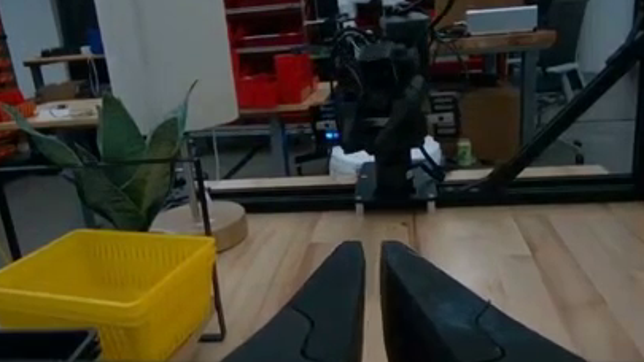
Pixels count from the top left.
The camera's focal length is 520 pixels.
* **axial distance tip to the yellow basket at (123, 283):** 33.2 cm
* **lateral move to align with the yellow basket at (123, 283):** Left: 21.3 cm
